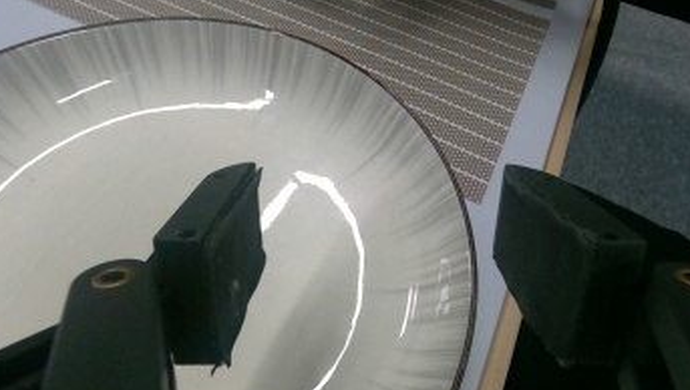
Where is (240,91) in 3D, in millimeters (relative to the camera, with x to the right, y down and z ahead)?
(-43, -42, 180)

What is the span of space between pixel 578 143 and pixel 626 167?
132mm

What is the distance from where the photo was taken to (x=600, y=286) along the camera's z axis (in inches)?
2.86

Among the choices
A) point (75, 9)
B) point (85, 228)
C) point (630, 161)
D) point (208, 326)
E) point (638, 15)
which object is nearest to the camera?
point (208, 326)

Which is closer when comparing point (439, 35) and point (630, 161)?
point (439, 35)

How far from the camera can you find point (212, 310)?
0.076 meters

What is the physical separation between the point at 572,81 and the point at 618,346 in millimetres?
205

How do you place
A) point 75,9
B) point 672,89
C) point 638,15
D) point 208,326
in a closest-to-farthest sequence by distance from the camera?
point 208,326, point 75,9, point 672,89, point 638,15

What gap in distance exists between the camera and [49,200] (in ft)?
0.503

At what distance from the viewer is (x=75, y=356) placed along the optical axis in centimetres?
5.6

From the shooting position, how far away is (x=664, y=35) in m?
1.437

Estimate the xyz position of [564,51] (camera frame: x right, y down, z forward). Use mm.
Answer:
(125, -82, 248)

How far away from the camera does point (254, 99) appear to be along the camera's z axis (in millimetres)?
180

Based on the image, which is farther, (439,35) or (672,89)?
(672,89)

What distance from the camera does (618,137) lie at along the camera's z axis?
1.164 m

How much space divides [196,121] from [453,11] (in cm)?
16.7

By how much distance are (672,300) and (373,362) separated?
8.4cm

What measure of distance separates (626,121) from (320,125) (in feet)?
4.305

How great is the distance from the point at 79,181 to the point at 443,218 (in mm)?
130

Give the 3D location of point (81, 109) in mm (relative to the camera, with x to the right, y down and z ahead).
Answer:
(-100, -32, 167)

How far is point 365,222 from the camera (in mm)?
159

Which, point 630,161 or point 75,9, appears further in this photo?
point 630,161

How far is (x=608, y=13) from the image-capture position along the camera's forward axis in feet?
0.942
